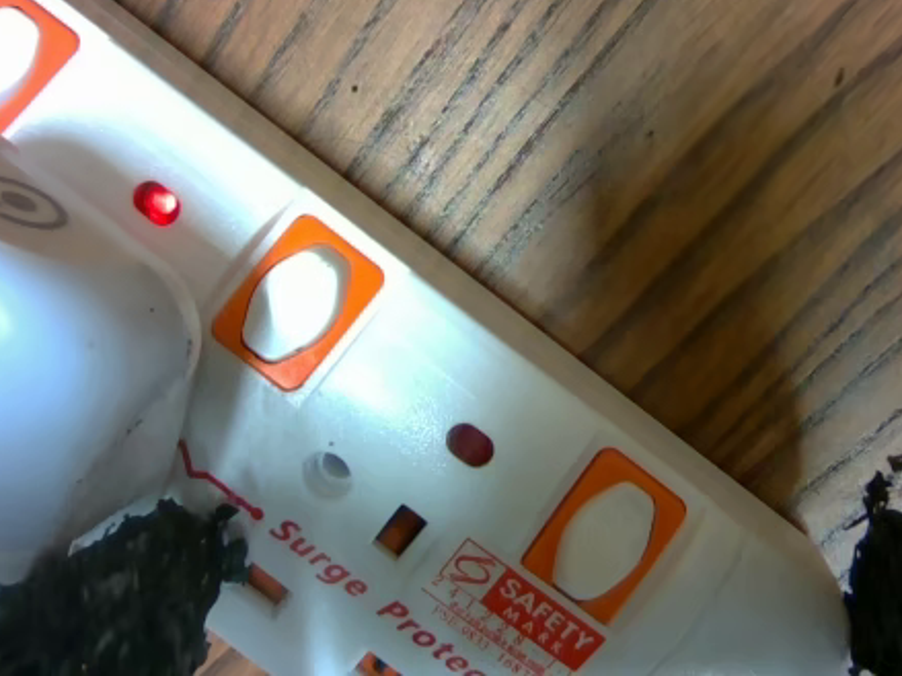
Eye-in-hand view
Could you tell me the side and height adjustment to line the gripper up with the orange-framed switch at (615,479) in centimetres? Round it. Say it as you would aloud.

right: one centimetre; up: one centimetre

If I'm looking through this camera, how far away is the orange-framed switch at (615,479) in centimetres? Round it. Say it as you would aloud.

ten centimetres

